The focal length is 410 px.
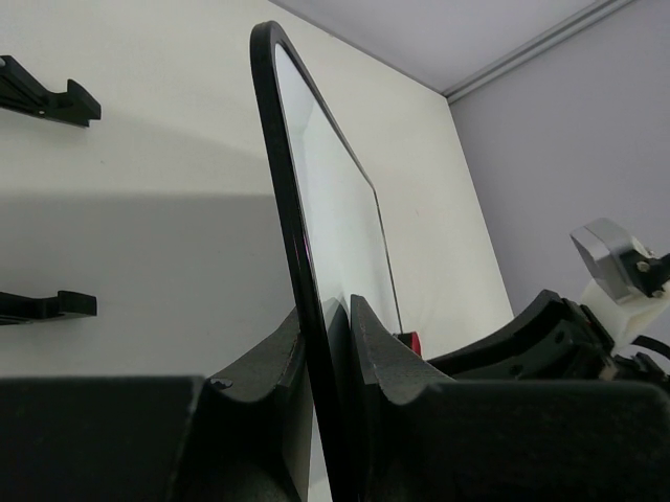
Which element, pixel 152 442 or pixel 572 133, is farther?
pixel 572 133

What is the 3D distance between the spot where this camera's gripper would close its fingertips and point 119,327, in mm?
209

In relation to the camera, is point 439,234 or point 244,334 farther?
point 439,234

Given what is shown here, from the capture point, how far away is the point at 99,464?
30 mm

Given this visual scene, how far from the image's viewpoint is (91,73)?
1.080ft

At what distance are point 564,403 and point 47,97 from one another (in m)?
0.355

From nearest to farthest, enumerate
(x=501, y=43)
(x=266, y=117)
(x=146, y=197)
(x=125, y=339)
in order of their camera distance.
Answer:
(x=266, y=117)
(x=125, y=339)
(x=146, y=197)
(x=501, y=43)

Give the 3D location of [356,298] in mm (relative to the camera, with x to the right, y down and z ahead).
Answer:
(7, 14, 141)

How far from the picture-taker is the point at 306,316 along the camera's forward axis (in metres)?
0.103

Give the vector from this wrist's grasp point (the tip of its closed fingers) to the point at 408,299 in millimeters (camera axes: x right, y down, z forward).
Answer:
(101, 41, 420)

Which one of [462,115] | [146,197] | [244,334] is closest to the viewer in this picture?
[146,197]

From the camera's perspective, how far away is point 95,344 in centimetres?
27.4

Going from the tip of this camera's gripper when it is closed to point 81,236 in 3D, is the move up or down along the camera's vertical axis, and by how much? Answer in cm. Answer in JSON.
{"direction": "up", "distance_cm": 3.2}

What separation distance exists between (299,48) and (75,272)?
16.93 inches

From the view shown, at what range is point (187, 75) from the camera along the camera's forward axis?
15.83 inches

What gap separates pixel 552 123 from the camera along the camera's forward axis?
33.73 inches

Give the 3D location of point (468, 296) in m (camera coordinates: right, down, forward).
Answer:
(0.229, 0.068, 0.717)

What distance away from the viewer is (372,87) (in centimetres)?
68.4

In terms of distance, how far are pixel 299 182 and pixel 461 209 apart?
2.457ft

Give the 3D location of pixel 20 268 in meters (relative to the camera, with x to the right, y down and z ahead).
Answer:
(-0.200, 0.007, 0.257)

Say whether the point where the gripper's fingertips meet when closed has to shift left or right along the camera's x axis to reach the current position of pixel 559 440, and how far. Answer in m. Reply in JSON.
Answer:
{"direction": "right", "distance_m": 0.018}

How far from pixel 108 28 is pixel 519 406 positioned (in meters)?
0.440

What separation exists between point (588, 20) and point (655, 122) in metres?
0.242

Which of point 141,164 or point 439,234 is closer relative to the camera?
point 141,164

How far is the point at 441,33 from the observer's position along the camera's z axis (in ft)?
2.463

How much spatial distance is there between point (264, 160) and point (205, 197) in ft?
0.311

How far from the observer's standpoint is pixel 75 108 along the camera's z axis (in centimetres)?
29.0
